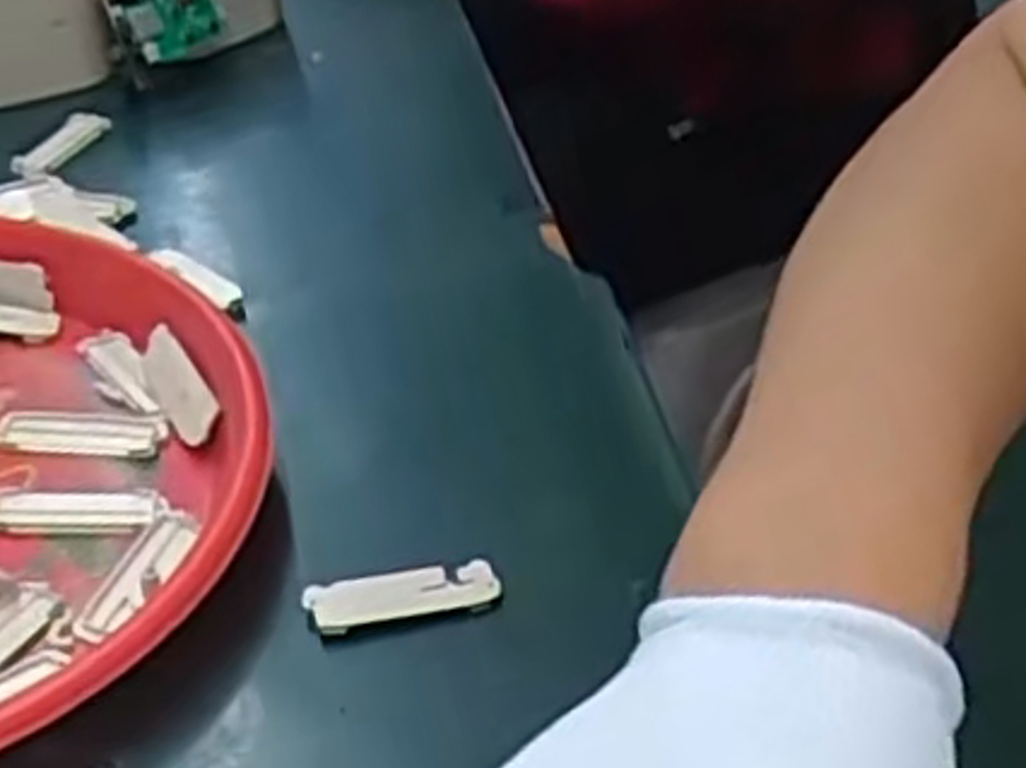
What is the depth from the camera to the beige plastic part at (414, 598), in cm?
46.9
